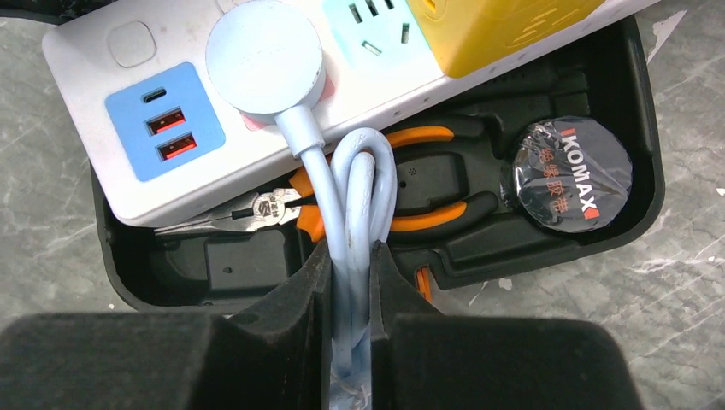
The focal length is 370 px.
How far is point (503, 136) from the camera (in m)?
0.174
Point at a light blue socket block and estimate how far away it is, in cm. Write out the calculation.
Position in the image: (132, 111)
Edges: (120, 141), (210, 102)
Size in the image = √((210 − 120)² + (141 − 102)²) = 98 px
Real size ≈ 3.5 cm
Depth = focal length × real size / size in the image = 370 × 3.5 / 98 = 13.2 cm
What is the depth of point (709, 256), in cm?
18.8
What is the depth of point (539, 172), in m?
0.166
